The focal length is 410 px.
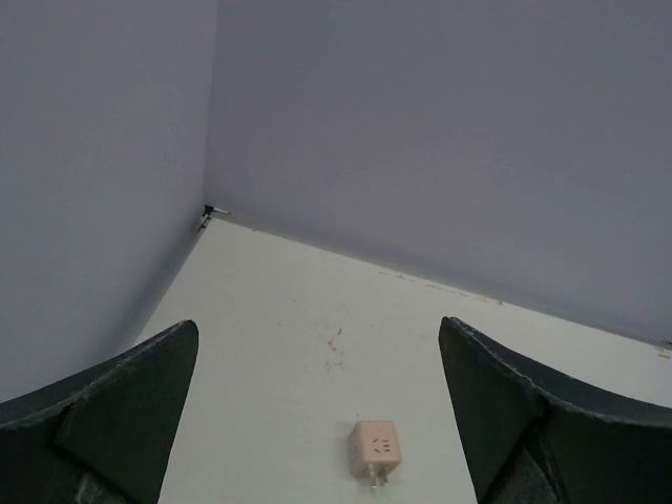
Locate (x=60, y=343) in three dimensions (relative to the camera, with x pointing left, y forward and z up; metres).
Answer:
(0.339, 0.486, -0.106)

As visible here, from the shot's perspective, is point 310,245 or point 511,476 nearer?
point 511,476

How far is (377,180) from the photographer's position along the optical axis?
79.7cm

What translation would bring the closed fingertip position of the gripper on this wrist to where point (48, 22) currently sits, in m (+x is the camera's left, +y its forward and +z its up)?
(0.231, 0.182, 0.214)

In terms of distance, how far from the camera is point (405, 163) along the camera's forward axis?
30.09 inches

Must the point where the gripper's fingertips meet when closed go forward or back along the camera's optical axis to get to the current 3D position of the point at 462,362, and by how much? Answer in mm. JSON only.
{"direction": "back", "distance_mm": 26}

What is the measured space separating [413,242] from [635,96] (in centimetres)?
45.3

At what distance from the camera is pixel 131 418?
0.322 ft

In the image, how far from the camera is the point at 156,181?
24.39 inches

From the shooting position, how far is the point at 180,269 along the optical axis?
0.74 meters

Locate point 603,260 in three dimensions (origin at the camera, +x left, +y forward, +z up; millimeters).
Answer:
(-544, 846, -12)

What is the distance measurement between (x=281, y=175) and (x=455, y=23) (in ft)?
1.33

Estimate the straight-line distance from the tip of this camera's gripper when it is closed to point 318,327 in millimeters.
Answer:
589

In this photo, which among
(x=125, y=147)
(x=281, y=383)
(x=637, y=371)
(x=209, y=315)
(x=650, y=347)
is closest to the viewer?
(x=125, y=147)

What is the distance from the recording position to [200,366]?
0.62 meters

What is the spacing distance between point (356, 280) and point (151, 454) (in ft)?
2.40

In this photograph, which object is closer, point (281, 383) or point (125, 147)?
point (125, 147)

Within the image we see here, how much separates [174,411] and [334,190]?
723mm

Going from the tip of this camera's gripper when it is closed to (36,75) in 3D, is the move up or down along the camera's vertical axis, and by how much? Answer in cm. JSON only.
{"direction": "up", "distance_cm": 17.2}

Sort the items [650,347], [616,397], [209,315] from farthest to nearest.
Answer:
[650,347]
[209,315]
[616,397]

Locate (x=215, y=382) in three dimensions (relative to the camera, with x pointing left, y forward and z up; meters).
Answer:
(0.188, 0.604, -0.189)

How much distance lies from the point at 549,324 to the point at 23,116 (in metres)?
0.95

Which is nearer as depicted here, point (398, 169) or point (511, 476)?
point (511, 476)

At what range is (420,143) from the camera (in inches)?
28.93

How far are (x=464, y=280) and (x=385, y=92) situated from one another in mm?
460

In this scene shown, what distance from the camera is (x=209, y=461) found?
52.7 centimetres

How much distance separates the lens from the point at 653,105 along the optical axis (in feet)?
2.10
